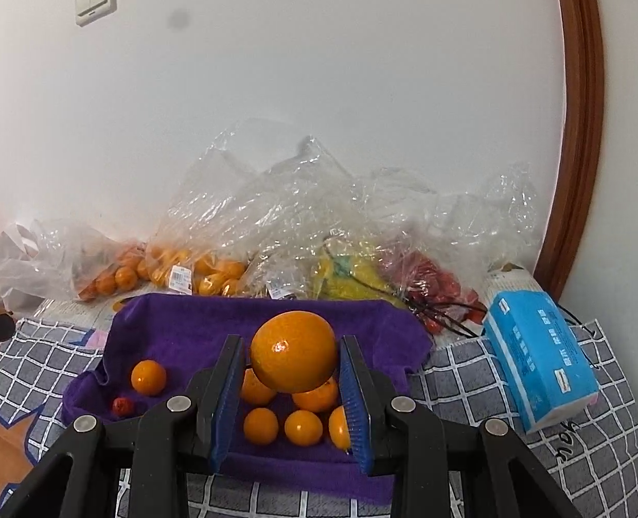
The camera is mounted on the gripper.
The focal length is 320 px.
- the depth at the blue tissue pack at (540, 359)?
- 24.4 centimeters.
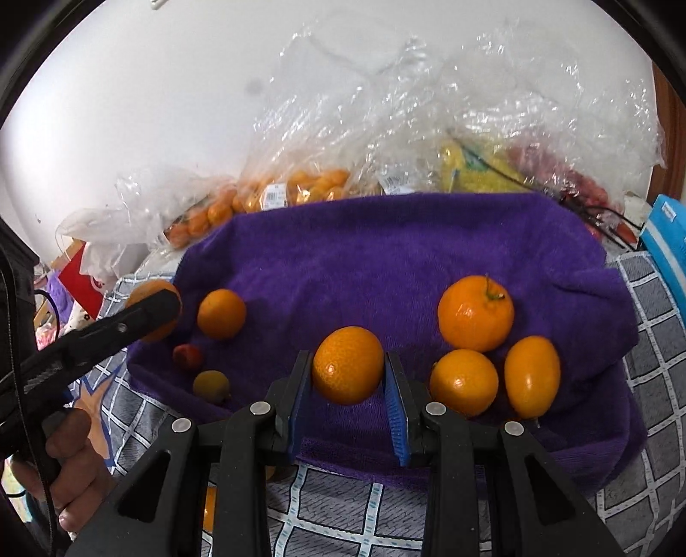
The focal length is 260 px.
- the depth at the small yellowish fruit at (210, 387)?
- 14.5 centimeters.
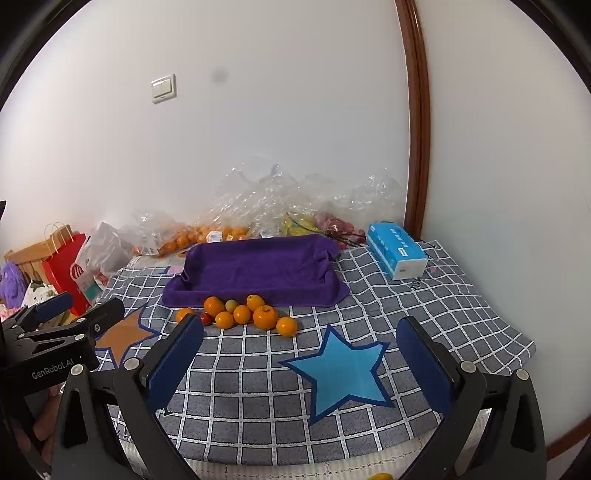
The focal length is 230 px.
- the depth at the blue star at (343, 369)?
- 29.4 centimeters.
